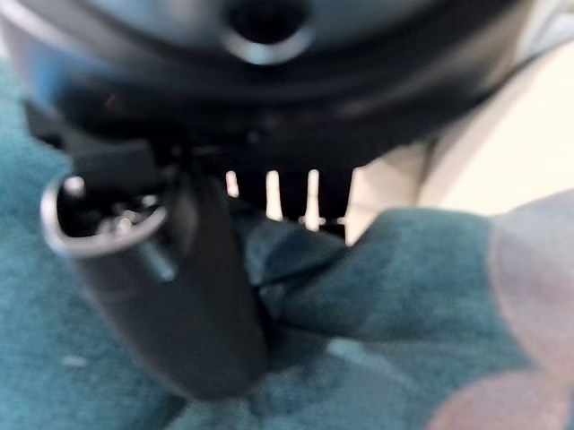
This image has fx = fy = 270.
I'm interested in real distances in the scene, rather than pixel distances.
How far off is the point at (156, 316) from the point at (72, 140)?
roughly 4.4 cm
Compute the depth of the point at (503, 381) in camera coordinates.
roughly 8.0 cm
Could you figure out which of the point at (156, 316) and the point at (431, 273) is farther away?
the point at (431, 273)
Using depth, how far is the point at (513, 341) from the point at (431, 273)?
roughly 3.0 cm
